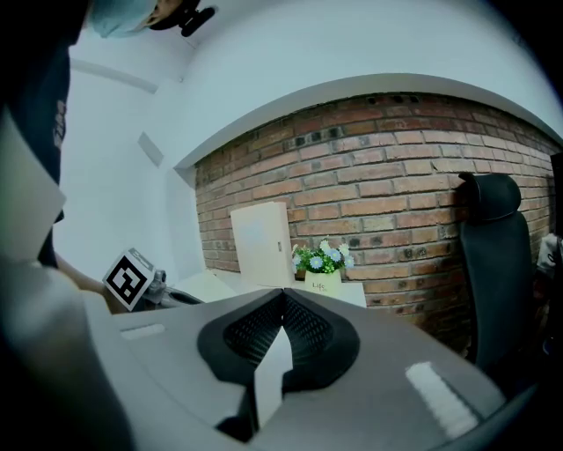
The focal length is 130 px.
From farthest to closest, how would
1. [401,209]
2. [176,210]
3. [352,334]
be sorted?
[176,210]
[401,209]
[352,334]

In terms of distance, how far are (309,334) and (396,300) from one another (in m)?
0.566

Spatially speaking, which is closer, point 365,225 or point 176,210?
point 365,225

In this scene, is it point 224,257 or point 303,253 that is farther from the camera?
point 224,257

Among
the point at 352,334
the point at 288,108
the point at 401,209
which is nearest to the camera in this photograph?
the point at 352,334

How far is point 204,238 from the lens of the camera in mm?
780

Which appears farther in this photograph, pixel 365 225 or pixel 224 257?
pixel 224 257

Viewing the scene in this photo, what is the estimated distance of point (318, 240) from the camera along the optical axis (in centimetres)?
49.0

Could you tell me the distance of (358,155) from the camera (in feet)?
1.325

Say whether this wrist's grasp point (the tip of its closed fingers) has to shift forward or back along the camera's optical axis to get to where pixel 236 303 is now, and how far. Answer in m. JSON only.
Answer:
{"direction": "back", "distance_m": 0.035}

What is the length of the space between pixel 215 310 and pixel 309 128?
0.603 meters

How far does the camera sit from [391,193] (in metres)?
0.371

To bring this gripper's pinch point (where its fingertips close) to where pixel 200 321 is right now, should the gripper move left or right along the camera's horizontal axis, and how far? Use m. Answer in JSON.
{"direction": "left", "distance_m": 0.032}

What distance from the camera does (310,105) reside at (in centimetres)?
39.8

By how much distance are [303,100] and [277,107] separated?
0.099 metres

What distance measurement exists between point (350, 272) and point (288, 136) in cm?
59.4

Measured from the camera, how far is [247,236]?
20.62 inches

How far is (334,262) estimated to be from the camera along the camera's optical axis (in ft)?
1.198

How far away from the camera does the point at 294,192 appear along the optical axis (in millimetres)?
517

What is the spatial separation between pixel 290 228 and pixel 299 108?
475 mm

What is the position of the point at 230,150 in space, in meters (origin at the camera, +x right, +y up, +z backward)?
(-0.282, 0.393, -0.636)

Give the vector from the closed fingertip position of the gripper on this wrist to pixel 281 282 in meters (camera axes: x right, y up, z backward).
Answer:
(-0.002, -0.169, -0.373)

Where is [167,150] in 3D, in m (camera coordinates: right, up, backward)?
(-0.728, 0.460, -0.617)

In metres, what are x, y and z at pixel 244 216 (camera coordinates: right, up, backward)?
(-0.153, 0.029, -0.517)

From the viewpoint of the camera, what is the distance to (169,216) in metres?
0.641

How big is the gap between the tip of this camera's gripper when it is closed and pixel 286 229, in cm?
38.0

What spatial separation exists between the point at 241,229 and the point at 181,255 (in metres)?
0.496
